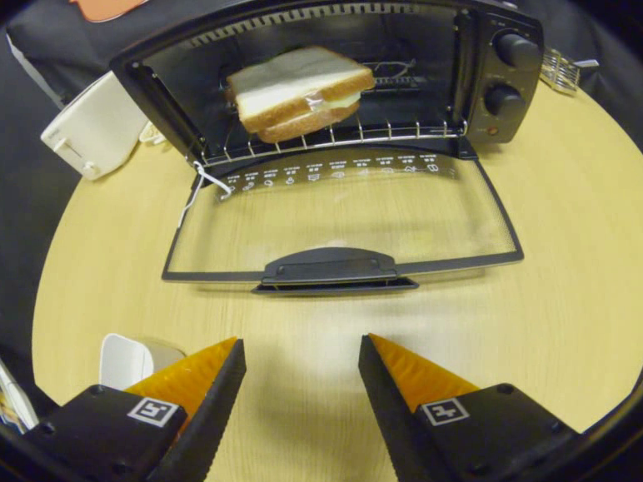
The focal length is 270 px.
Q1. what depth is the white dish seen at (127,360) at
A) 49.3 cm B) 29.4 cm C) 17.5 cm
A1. C) 17.5 cm

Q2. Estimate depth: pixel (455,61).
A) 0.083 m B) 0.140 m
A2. B) 0.140 m

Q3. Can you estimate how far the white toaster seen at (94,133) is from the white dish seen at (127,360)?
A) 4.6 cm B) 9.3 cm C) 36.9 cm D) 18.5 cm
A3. C) 36.9 cm

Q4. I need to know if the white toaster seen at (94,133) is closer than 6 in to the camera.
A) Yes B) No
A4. B) No

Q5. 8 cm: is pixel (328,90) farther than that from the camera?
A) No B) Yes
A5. B) Yes

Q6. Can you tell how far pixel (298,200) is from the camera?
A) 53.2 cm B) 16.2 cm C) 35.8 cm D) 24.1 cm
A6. D) 24.1 cm

